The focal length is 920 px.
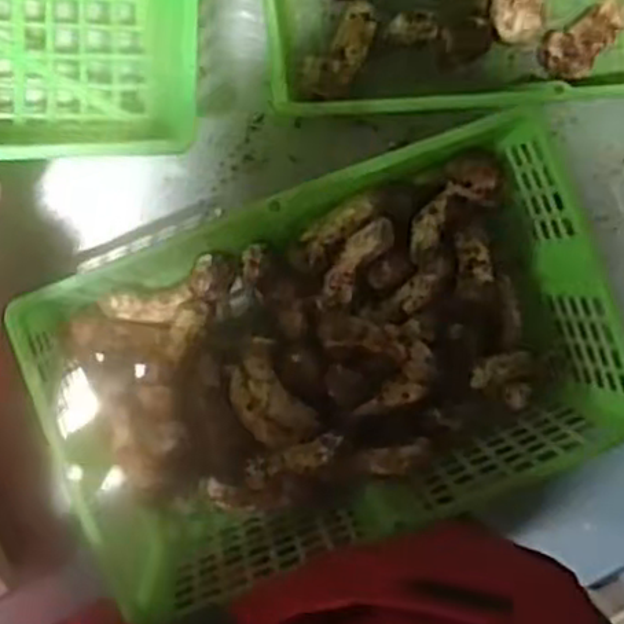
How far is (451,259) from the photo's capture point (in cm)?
61.1

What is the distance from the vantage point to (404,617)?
41.8 cm

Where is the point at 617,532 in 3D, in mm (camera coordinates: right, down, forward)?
(416, 299, 1300)

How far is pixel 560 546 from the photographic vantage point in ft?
4.40

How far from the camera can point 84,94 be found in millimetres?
551

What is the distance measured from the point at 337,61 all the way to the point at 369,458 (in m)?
0.26

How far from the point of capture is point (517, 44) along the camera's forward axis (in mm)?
624

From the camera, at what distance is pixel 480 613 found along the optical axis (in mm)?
415

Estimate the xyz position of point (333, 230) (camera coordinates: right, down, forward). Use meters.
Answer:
(0.013, -0.053, 0.596)

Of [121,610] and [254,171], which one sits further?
[254,171]

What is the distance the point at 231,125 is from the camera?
0.63m

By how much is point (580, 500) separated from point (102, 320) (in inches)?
36.20

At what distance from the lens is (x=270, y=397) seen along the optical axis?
0.59 m

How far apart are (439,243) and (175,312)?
0.578 feet

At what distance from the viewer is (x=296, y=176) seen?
637 mm

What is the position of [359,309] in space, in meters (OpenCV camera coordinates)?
(0.031, -0.002, 0.613)

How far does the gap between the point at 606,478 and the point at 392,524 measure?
82.4cm

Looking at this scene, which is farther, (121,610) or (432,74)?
(432,74)

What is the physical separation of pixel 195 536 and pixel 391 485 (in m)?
0.14

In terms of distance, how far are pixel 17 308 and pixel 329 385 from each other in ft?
0.66

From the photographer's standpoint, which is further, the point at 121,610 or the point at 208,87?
the point at 208,87
